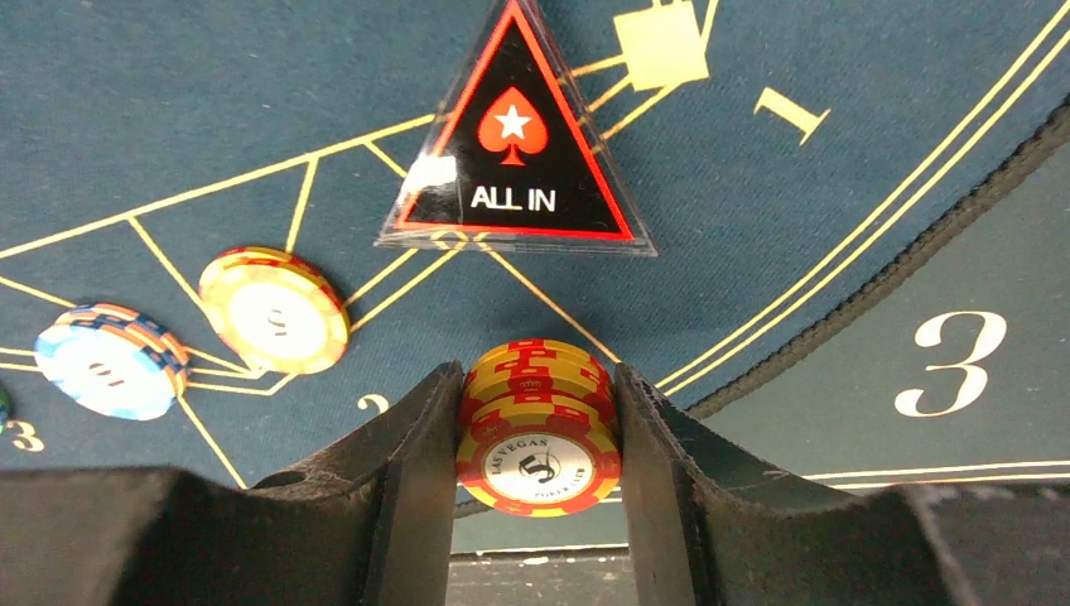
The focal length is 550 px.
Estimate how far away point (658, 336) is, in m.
0.162
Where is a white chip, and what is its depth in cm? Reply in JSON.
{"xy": [111, 360], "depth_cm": 16.4}
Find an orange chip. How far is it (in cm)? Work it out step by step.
Location: (274, 309)
Edges: (221, 256), (331, 366)
Apparent size = sqrt((331 - 221)^2 + (366 - 256)^2) = 156 px
Real size: about 4.3 cm
Depth = focal length * real size / apparent size = 550 * 4.3 / 156 = 15.2 cm
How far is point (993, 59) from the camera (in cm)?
11.3
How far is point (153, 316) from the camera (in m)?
0.166
